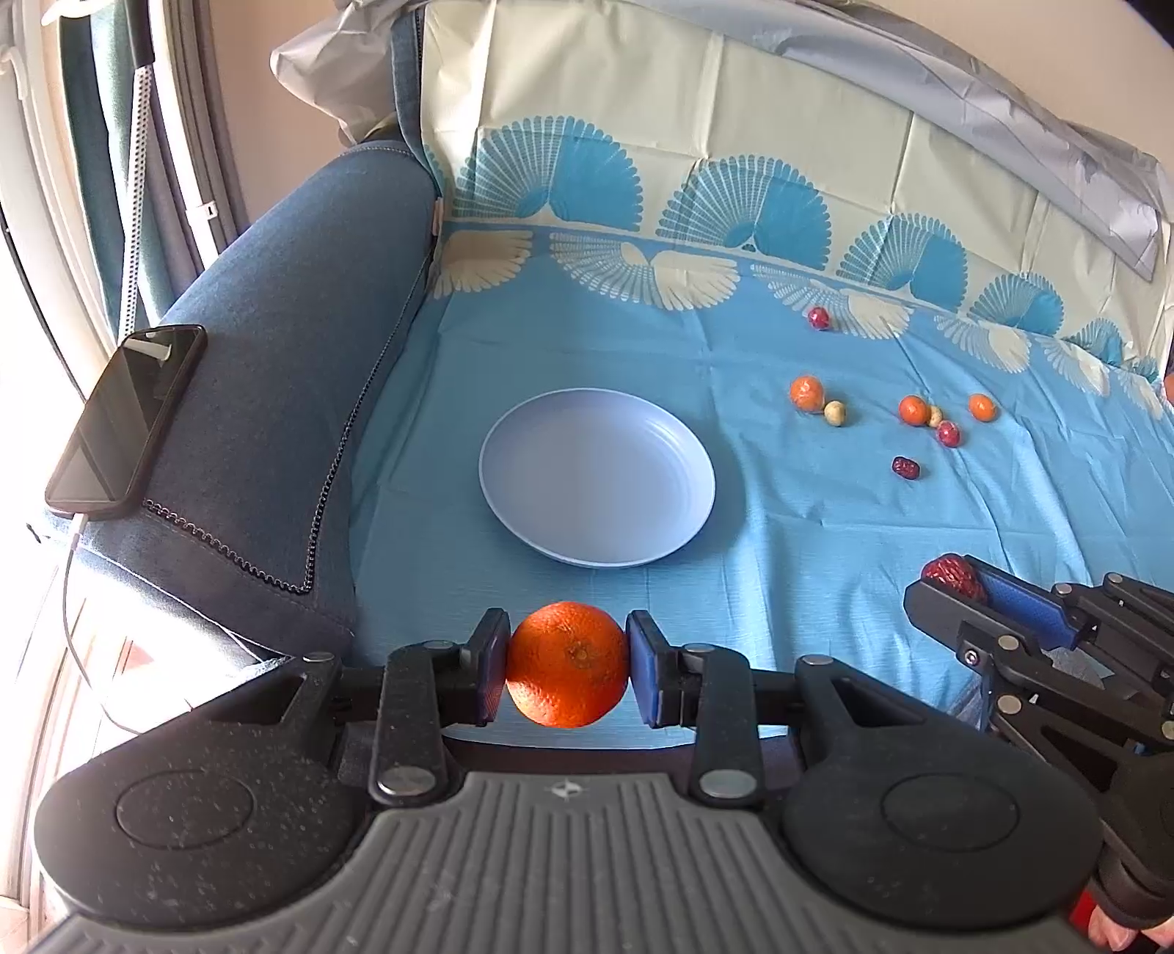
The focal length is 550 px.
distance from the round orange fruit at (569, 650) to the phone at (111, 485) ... 0.282 meters
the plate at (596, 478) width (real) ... 0.198 meters
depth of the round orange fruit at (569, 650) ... 0.127 meters
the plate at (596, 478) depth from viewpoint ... 0.472 meters
